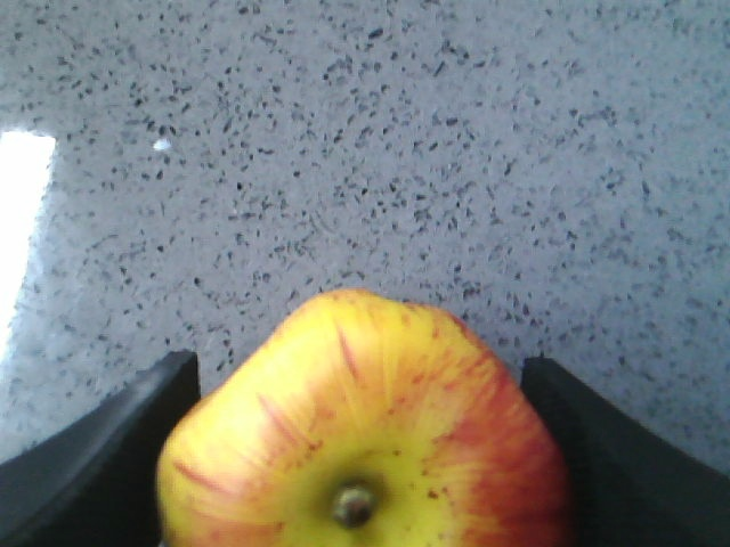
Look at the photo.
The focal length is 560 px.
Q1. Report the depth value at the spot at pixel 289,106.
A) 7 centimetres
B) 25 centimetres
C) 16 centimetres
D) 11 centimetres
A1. C

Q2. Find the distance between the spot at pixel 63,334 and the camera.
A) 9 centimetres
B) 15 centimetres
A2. B

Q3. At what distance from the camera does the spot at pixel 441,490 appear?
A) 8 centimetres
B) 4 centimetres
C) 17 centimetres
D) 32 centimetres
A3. A

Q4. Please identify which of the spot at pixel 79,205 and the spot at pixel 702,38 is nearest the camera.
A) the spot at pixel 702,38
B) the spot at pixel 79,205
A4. B

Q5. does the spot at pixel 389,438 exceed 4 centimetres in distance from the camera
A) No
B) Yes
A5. B

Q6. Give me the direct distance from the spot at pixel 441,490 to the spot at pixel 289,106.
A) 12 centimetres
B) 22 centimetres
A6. A

